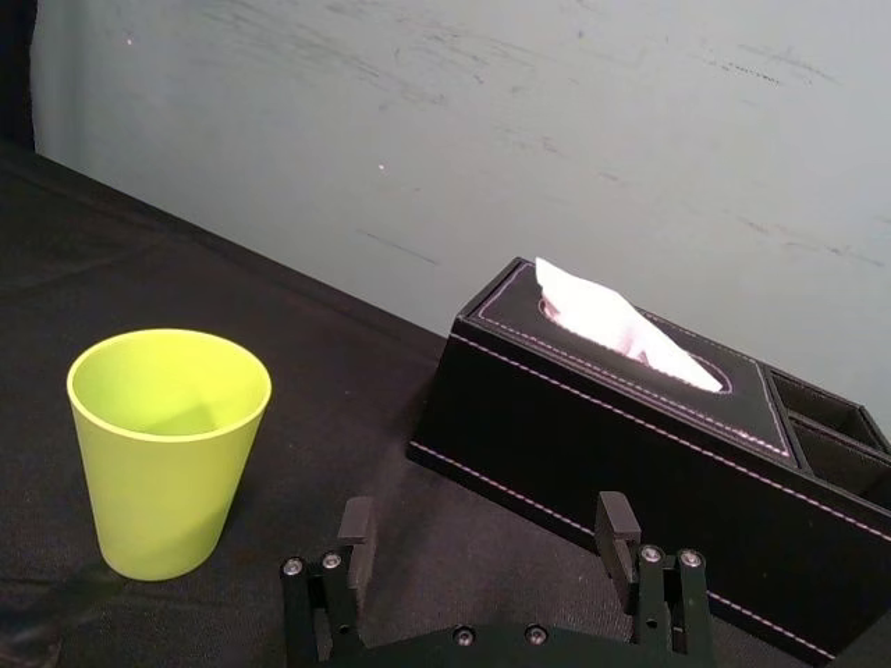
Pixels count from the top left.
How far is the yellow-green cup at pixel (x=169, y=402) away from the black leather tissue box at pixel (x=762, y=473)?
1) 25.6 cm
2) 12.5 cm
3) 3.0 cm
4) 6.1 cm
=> 1
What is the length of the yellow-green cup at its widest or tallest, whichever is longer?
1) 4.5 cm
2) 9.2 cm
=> 2
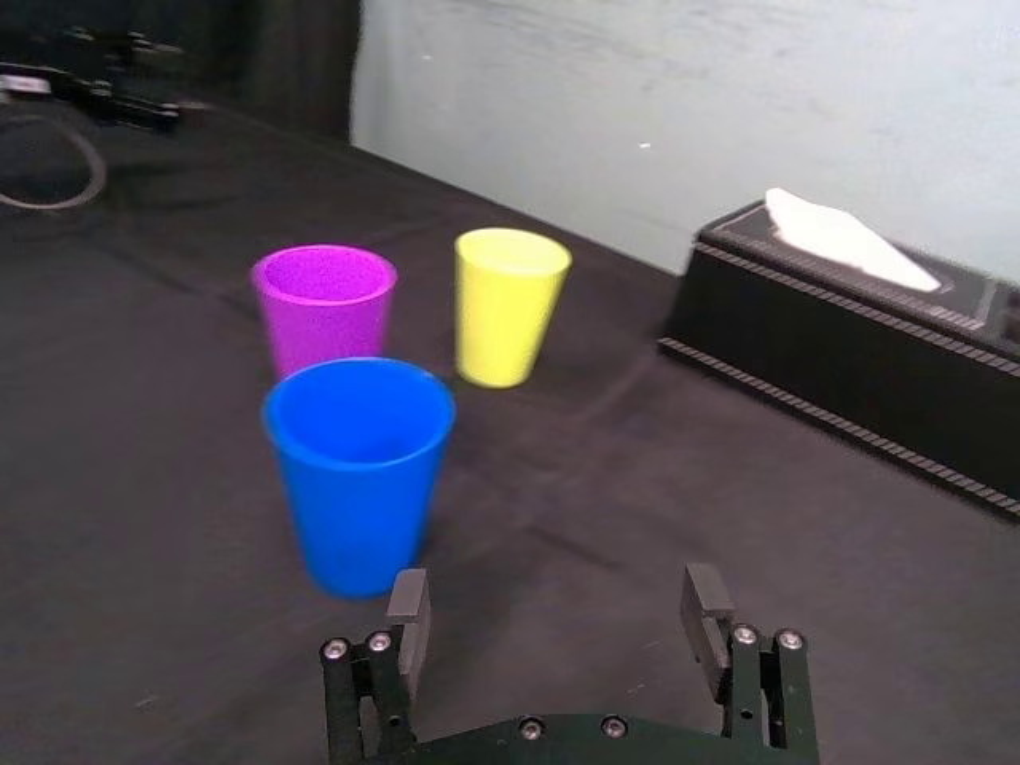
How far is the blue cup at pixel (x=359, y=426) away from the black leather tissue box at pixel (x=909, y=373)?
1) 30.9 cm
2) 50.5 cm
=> 1
